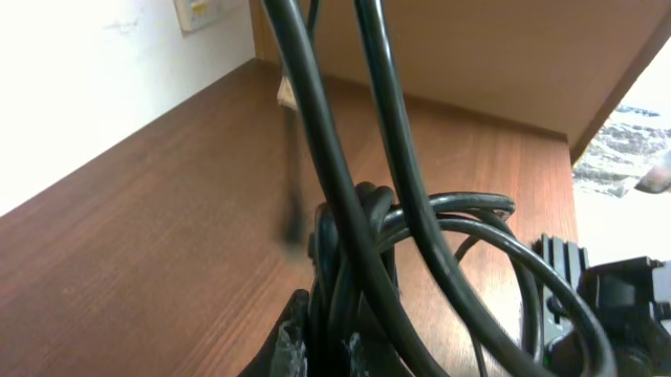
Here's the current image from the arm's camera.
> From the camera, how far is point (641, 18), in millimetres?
Approx. 583 millimetres.
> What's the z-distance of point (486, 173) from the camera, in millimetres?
Approx. 627 millimetres.
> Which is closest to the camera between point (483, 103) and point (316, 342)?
Point (316, 342).
